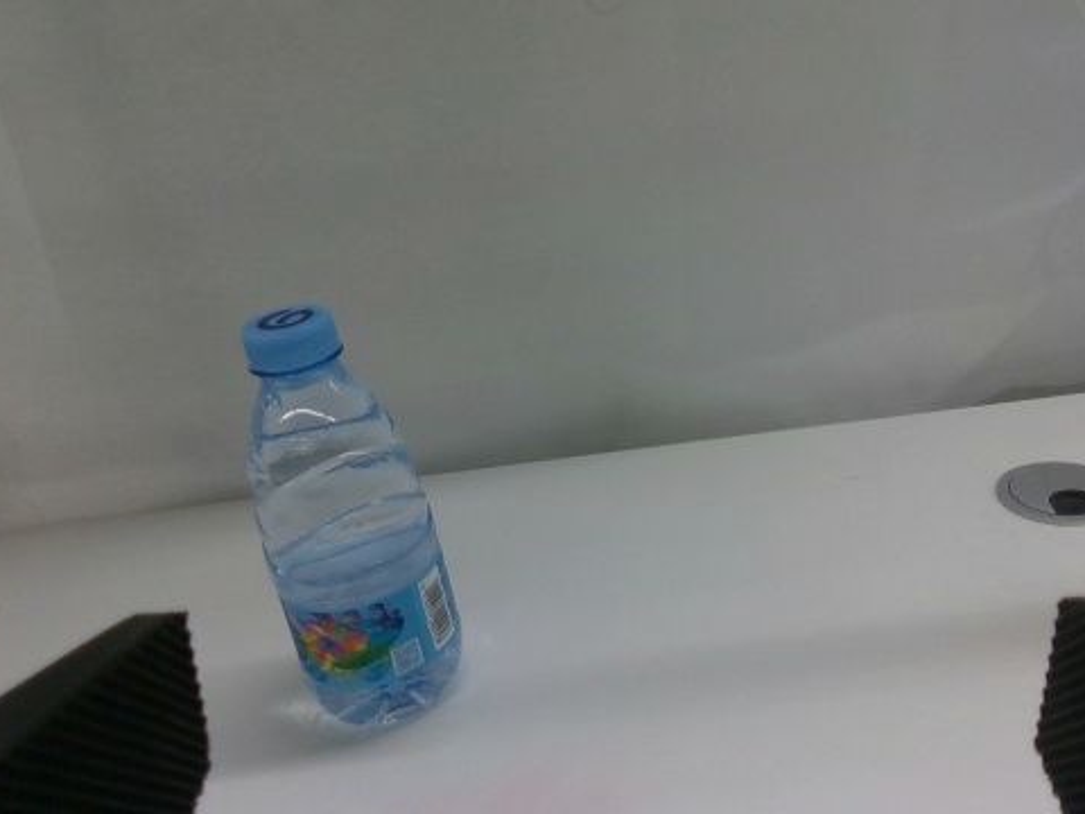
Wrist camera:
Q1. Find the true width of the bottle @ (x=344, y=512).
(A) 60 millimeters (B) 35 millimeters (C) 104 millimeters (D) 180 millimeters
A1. (A)

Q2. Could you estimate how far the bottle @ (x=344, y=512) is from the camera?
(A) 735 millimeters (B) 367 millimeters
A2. (B)

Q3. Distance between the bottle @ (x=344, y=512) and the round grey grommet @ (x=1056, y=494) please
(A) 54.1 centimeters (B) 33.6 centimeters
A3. (B)

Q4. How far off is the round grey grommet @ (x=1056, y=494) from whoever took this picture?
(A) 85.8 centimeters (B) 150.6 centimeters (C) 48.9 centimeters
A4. (C)

